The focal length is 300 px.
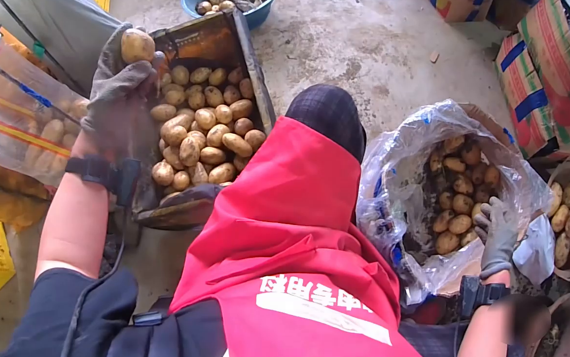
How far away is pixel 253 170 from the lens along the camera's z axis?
50.9cm

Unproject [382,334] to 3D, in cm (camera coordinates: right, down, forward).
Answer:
(13.7, 20.7, 34.5)

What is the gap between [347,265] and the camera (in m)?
0.463

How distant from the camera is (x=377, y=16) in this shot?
1075 millimetres

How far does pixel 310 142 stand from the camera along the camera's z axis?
47.1cm

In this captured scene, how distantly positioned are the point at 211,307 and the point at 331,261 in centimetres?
21.4

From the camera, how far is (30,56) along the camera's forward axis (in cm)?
74.1

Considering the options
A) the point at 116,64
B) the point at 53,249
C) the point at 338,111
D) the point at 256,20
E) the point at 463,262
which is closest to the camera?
the point at 53,249

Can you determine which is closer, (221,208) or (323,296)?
(323,296)

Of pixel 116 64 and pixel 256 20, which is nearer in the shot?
pixel 116 64

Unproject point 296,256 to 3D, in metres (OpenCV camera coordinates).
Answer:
(0.019, 0.114, 0.434)

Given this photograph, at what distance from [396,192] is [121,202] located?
2.254 feet

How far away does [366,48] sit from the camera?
1.024 metres

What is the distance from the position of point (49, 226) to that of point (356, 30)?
1.174 metres

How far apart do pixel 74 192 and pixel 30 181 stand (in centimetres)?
90.8

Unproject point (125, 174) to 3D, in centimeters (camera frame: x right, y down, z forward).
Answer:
(-22.2, -0.3, 37.6)

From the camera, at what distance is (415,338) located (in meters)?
0.487

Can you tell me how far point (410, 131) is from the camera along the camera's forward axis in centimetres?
66.2

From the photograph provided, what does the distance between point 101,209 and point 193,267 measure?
204 millimetres

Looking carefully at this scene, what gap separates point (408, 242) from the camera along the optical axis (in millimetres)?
843

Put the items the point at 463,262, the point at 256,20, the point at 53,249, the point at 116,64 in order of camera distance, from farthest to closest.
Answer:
the point at 256,20, the point at 463,262, the point at 116,64, the point at 53,249

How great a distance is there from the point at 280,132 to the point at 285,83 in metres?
0.574
